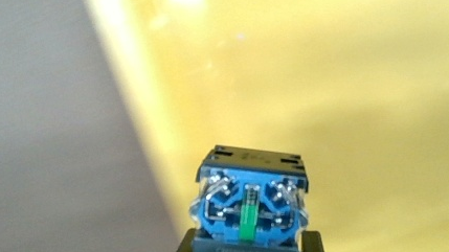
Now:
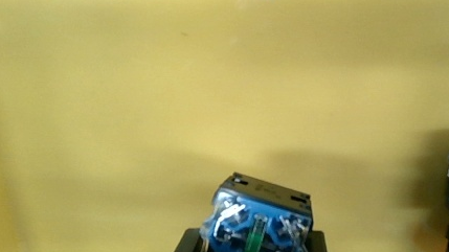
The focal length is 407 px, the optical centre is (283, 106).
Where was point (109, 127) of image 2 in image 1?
[296, 49]
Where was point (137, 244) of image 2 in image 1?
[334, 150]
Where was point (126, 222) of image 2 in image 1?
[321, 132]
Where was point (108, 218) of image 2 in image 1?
[306, 132]
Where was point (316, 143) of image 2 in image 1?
out of view
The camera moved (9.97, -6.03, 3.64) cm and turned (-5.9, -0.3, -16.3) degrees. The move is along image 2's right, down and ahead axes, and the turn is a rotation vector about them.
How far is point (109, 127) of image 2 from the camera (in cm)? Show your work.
Match in image 1: (296, 49)
Lens distortion: small
Without the rotation = (296, 49) rotated by (5.9, 0.3, 16.3) degrees = (320, 12)
Shift in x = 320 − 109 = 211 px
Pixels from centre = 320 − 283 = 37 px
Depth = (focal length × move right − pixels from centre × move ahead) / shift = (407 × 9.97 − 37 × 3.64) / 211 = (4057.79 − 134.68) / 211 = 3923.11 / 211 = 18.6 cm
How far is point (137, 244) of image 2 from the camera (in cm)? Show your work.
Match in image 1: (334, 150)
Lens distortion: small
Without the rotation = (334, 150) rotated by (5.9, 0.3, 16.3) degrees = (327, 121)
Shift in x = 327 − 137 = 190 px
Pixels from centre = 327 − 283 = 44 px
Depth = (focal length × move right − pixels from centre × move ahead) / shift = (407 × 9.97 − 44 × 3.64) / 190 = (4057.79 − 160.16) / 190 = 3897.63 / 190 = 20.5 cm
